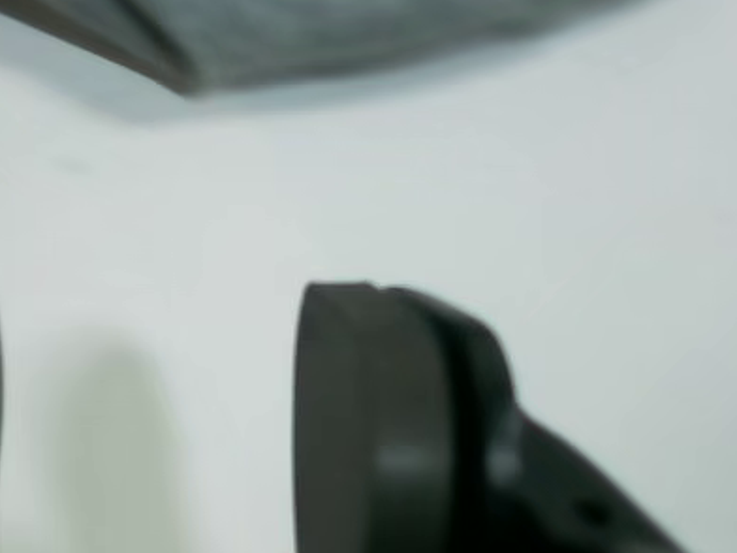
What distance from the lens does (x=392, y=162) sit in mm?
206

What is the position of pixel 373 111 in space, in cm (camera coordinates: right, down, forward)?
(0.0, -3.1, 20.9)

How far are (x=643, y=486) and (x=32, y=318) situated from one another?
0.117 meters

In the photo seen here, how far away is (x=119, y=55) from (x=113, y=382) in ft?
0.227

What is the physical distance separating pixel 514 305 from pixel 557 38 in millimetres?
53

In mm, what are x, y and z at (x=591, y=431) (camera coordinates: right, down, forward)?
(39, 28, 191)

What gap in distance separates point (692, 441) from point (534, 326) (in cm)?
3.3

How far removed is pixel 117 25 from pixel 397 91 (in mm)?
56

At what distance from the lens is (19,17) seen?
0.215 m

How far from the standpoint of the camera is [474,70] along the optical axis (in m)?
0.211

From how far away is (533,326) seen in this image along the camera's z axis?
19.6 centimetres

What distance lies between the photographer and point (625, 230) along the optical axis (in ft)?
0.658

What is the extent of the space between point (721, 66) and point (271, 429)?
0.105m

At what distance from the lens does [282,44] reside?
0.200m

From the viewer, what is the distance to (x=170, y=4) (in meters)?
0.194

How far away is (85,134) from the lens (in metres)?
0.207

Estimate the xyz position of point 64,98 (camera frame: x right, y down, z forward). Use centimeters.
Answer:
(-6.3, -3.7, 21.0)

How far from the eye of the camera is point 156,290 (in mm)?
197
